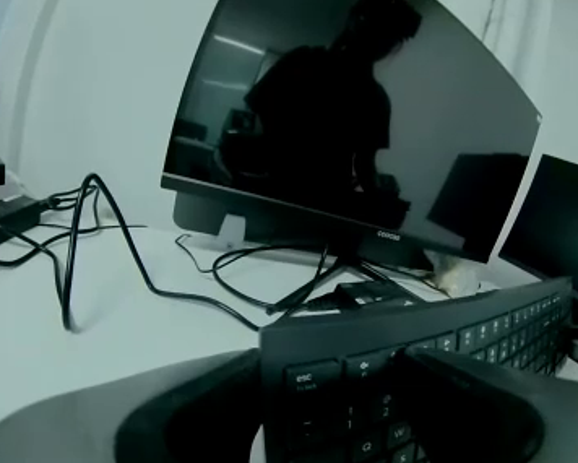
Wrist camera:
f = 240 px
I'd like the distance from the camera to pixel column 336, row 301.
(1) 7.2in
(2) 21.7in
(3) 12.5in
3
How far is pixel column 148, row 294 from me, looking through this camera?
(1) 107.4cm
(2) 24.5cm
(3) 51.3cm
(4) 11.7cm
2
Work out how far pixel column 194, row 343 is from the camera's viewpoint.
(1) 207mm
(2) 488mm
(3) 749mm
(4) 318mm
1
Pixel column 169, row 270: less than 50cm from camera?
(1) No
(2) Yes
2
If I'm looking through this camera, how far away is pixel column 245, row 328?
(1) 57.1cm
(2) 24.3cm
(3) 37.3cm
2
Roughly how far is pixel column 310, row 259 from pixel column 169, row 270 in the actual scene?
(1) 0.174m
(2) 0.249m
2
